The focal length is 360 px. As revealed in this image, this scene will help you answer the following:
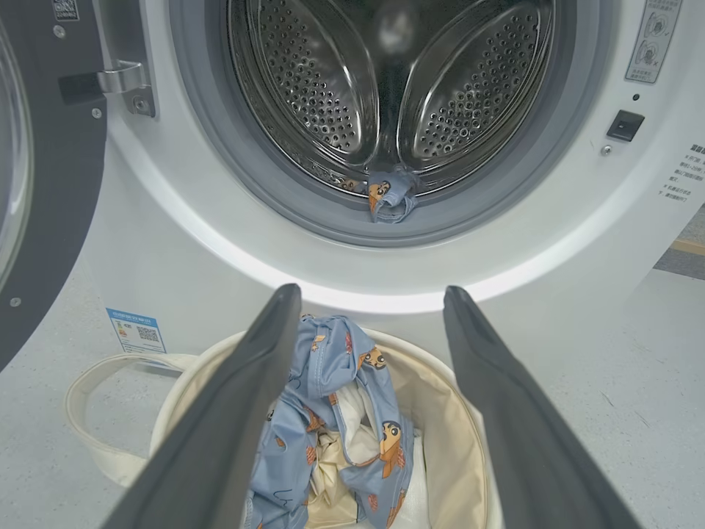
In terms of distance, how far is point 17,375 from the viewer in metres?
0.561

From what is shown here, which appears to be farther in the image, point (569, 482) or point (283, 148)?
point (283, 148)

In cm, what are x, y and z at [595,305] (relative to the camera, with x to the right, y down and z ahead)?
(26.3, 4.5, 36.5)

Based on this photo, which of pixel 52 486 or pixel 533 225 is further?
pixel 52 486

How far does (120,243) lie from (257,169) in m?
0.182

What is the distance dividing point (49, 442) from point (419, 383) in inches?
19.48

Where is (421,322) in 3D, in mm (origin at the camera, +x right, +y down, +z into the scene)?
(81, 69, 416)

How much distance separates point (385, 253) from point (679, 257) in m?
1.200

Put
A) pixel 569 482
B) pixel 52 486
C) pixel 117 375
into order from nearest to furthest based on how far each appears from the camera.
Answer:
pixel 569 482 → pixel 52 486 → pixel 117 375

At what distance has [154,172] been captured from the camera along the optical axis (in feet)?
1.165

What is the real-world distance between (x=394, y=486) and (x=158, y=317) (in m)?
0.351

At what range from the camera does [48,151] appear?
0.843 ft

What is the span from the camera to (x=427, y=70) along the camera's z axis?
1.887ft

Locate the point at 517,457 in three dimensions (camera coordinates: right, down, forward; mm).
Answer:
(30, 36, 64)

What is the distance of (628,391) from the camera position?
680 millimetres

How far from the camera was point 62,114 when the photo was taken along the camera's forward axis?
0.256 m

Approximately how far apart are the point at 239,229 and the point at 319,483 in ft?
0.899

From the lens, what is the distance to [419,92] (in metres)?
0.597

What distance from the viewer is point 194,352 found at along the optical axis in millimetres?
517

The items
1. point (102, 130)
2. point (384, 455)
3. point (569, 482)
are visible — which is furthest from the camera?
point (384, 455)

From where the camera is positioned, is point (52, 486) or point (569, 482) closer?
point (569, 482)

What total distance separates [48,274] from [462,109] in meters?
0.589

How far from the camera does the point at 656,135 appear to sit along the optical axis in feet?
0.875
